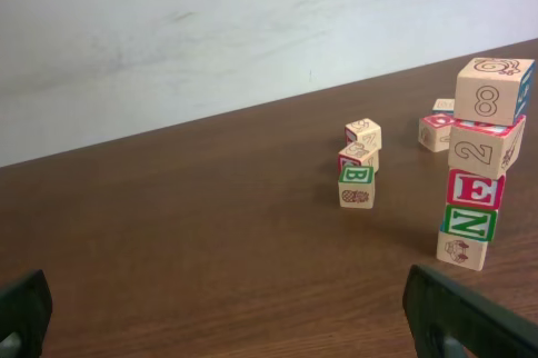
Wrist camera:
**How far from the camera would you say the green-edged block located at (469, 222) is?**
Around 24.9 cm.

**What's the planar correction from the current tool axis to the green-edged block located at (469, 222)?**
It's 16.7 cm to the right and 7.7 cm down in the gripper's frame.

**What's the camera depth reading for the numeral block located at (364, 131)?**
Depth: 41.5 cm.

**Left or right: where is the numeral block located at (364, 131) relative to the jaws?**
Confirmed: right.

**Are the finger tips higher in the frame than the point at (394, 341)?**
Yes.

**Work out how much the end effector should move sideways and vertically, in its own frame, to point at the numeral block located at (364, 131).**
Aligning the claw with the numeral block located at (364, 131) in gripper coordinates takes 15.3 cm to the right and 8.3 cm down.

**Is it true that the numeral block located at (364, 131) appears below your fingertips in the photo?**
No.

